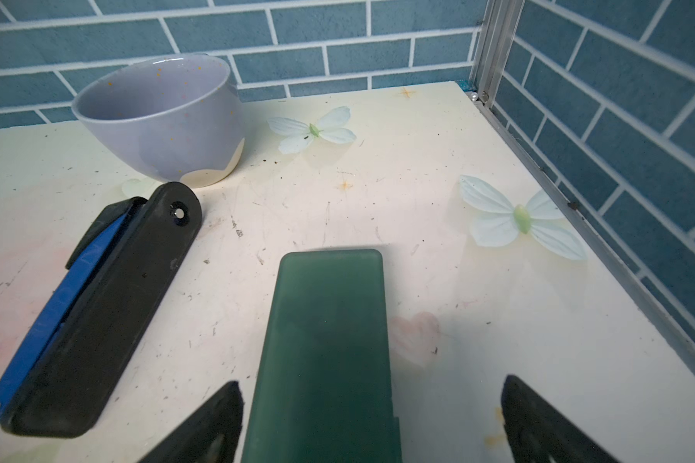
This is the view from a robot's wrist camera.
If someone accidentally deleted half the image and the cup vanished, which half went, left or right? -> left
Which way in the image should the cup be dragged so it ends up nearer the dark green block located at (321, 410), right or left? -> right
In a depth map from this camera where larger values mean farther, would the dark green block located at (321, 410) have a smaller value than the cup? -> yes
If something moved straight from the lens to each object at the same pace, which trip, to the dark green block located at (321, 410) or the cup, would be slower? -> the cup
